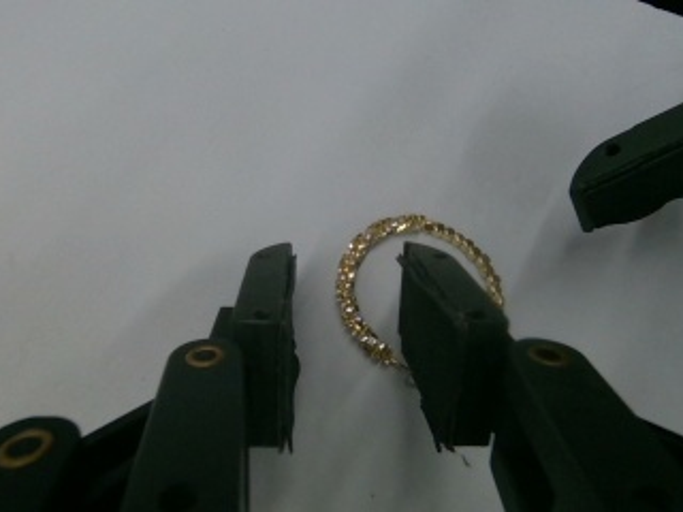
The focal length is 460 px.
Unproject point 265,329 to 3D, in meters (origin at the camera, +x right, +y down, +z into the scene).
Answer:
(-0.011, 0.011, 0.067)

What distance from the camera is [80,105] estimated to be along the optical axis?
0.440ft

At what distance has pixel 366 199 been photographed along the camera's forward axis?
0.438 ft

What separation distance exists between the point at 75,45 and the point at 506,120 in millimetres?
144

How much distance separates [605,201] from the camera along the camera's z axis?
110mm

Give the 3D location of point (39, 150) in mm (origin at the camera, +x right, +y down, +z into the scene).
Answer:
(-87, -31, 125)

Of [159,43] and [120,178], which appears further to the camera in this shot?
[159,43]

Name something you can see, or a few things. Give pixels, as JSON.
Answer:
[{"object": "gold hoop earring", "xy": [357, 286]}]

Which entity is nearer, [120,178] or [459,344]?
[459,344]

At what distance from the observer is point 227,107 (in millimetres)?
141

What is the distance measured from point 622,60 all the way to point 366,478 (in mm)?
169

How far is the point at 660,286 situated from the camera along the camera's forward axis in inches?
5.29

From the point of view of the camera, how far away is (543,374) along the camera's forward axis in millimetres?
67

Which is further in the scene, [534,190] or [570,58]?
[570,58]

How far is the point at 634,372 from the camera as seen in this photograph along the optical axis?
12.2cm

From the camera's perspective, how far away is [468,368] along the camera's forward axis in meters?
0.073

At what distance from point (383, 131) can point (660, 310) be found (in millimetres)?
91

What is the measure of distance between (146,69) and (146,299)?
8.0cm
